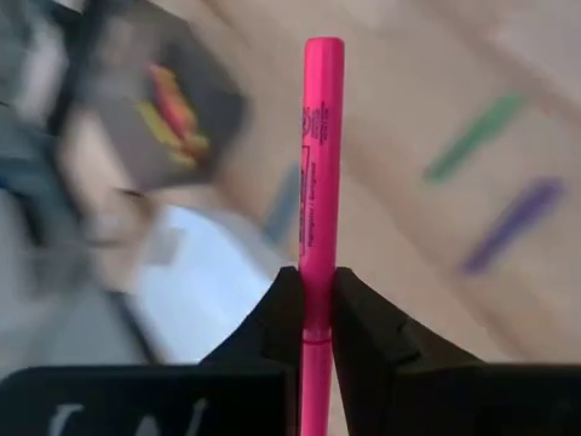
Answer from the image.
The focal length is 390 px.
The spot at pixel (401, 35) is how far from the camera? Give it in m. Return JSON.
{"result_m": 0.314}

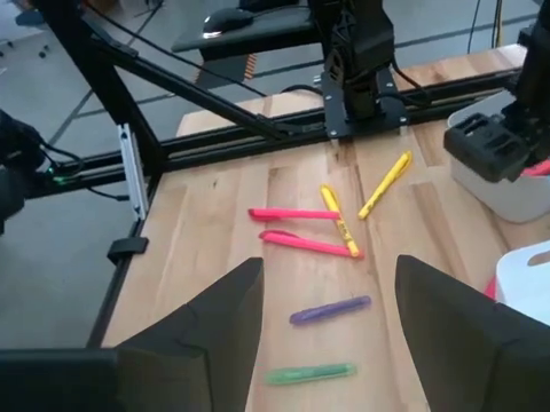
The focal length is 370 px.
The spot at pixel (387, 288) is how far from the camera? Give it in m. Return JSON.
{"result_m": 0.399}

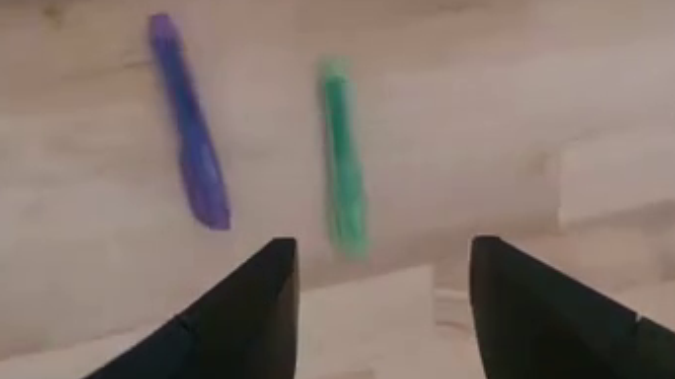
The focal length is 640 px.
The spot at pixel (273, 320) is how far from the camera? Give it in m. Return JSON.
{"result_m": 0.081}

